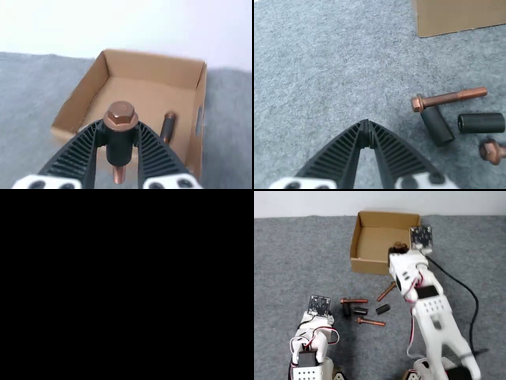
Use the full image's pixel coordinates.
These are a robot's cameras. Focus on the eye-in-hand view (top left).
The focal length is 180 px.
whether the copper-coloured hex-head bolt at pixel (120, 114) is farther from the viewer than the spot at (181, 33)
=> No
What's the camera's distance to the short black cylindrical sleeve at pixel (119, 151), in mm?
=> 121 millimeters
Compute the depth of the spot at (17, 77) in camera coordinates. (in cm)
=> 41.8 centimeters
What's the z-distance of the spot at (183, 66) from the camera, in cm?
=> 32.0 centimeters
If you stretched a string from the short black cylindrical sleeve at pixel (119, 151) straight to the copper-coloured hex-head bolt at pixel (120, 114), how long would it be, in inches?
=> 1.2 inches
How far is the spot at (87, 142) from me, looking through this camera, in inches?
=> 4.0 inches
